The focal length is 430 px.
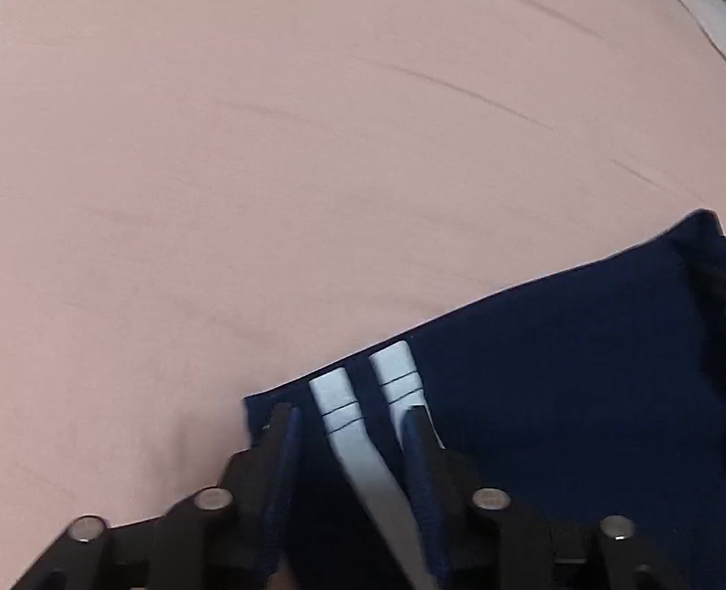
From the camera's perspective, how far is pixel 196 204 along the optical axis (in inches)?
5.71

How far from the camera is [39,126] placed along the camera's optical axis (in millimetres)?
142

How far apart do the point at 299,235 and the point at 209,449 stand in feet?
0.259

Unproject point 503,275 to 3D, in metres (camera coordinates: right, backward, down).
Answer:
(0.057, -0.165, -0.008)

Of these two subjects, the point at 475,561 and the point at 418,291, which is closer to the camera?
the point at 475,561

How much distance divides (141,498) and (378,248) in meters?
0.117

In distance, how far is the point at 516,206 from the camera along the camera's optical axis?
0.185 metres

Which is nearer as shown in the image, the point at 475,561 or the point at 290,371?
the point at 475,561

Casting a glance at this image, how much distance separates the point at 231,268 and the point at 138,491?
78mm

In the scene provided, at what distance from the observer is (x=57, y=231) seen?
0.418ft

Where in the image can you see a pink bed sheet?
(215, 125)

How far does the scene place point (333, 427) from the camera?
0.419ft

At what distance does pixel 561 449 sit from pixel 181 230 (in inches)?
6.24

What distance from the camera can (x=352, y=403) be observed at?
13.1cm

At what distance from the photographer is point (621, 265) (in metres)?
0.173

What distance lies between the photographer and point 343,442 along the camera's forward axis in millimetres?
127

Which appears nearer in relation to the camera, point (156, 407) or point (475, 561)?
point (475, 561)

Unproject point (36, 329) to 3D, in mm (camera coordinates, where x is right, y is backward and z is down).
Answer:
(-109, -112, 11)
